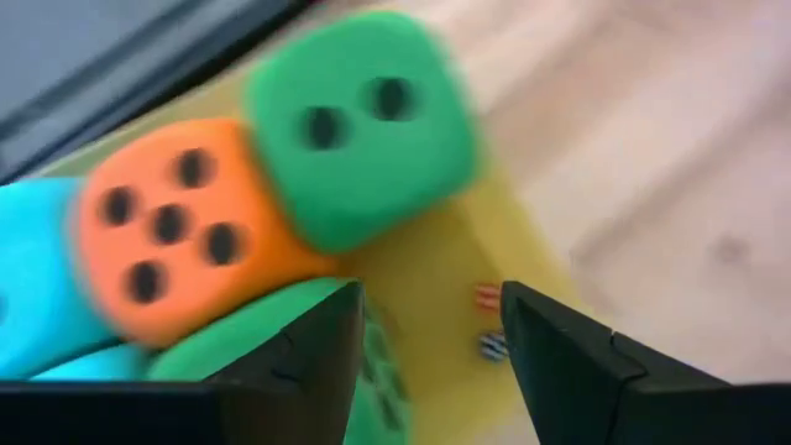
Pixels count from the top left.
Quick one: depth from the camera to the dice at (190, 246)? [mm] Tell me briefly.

Estimated at 148 millimeters.

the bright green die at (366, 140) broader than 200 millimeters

No

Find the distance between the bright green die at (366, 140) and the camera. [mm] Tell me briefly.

Roughly 145 millimeters from the viewpoint.

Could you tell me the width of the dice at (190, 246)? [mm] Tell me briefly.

Best guess: 77 millimeters.

